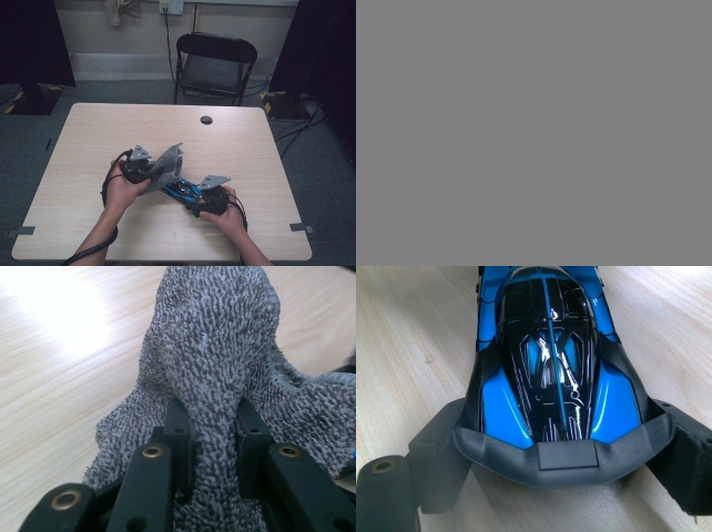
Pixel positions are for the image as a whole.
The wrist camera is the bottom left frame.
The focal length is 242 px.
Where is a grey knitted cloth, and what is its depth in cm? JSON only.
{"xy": [215, 337], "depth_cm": 8.8}
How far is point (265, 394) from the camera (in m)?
0.104
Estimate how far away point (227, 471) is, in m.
0.079
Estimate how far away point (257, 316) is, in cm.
9.2
